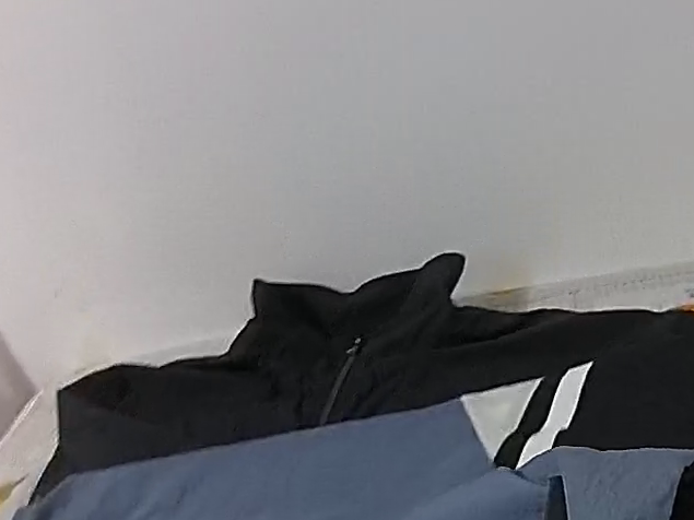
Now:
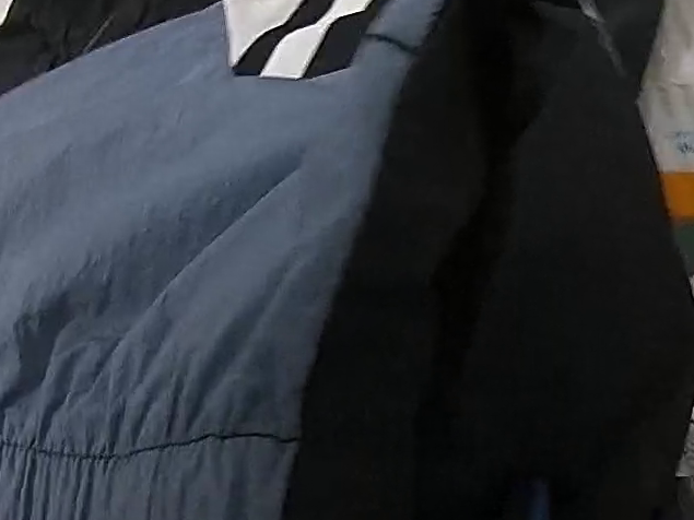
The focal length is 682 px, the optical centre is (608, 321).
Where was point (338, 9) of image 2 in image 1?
[553, 421]
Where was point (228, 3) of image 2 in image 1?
[466, 402]
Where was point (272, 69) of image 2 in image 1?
[523, 467]
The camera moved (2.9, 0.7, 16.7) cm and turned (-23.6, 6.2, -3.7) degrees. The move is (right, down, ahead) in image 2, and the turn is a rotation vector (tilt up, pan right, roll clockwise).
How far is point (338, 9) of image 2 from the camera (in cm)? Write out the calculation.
Match in image 1: (553, 421)
Lens distortion: too large to triangulate
Depth: about 22.5 cm
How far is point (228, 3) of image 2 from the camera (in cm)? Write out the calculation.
Match in image 1: (466, 402)
Lens distortion: too large to triangulate
Depth: about 23.9 cm
